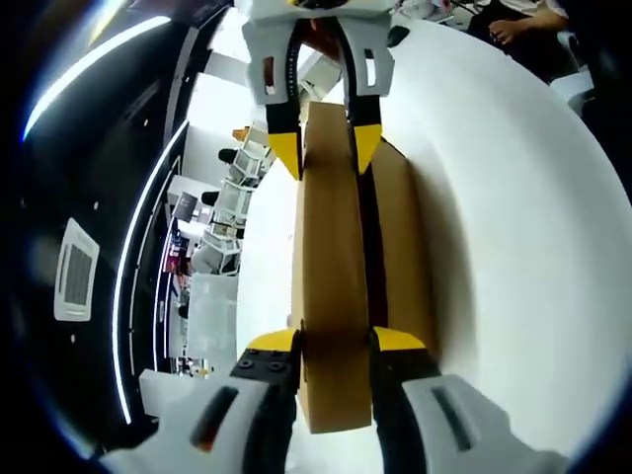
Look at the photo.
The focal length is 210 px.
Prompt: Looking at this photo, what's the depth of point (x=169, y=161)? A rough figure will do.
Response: 387 cm

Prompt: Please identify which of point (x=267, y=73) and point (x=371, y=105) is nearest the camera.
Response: point (x=267, y=73)

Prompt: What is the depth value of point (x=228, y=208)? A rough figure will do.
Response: 270 cm

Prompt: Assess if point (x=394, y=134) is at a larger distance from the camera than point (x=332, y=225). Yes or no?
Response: yes

